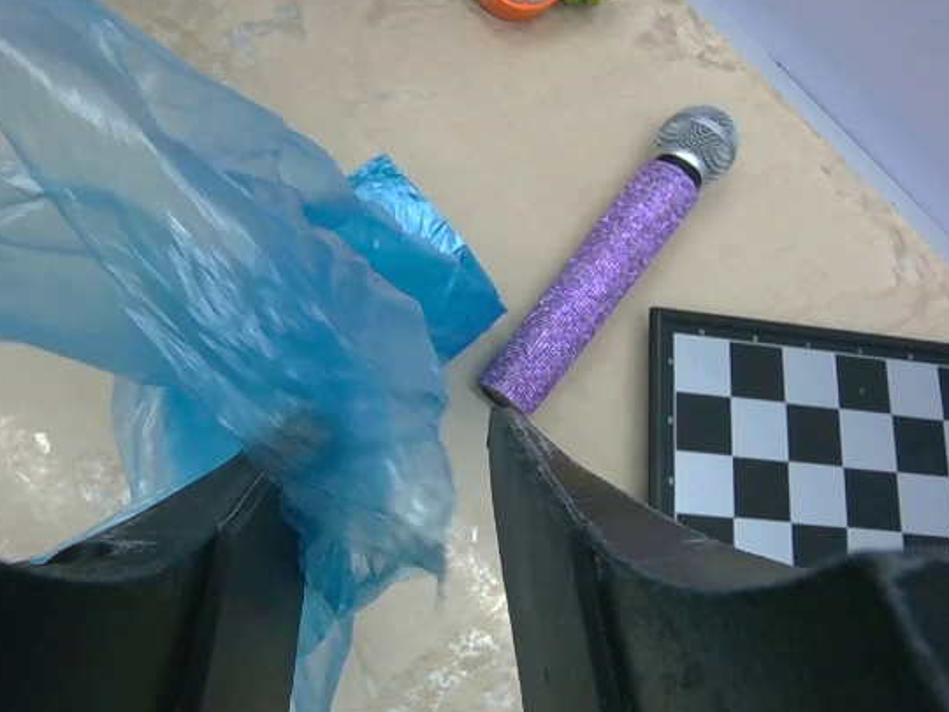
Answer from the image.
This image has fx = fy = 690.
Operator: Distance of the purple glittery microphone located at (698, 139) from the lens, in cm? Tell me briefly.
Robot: Maybe 42.6 cm.
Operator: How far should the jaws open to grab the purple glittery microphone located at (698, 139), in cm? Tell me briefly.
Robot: 3.9 cm or so.
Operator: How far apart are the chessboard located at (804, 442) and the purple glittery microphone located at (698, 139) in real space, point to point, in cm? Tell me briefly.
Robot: Approximately 19.5 cm.
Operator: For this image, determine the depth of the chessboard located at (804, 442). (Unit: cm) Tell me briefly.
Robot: About 41.4 cm.
